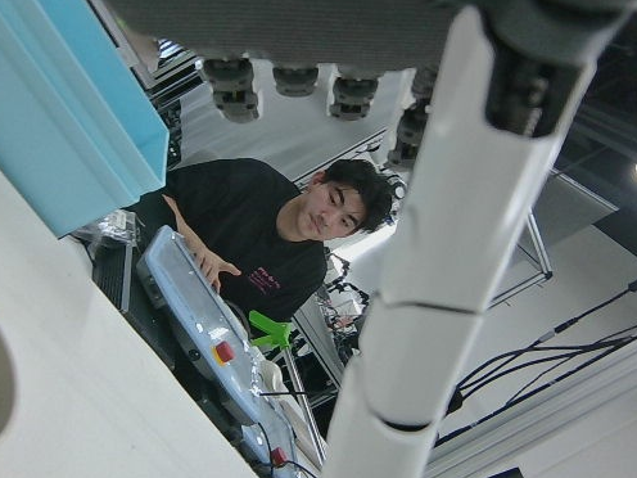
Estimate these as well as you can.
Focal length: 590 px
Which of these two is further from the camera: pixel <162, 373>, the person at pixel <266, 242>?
the person at pixel <266, 242>
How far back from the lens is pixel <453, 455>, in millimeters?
about 851 millimeters
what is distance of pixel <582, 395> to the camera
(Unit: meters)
about 0.840 meters
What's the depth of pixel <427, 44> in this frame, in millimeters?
about 89 millimeters
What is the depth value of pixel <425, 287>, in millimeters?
about 84 millimeters
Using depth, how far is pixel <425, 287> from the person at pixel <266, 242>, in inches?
about 62.0 inches
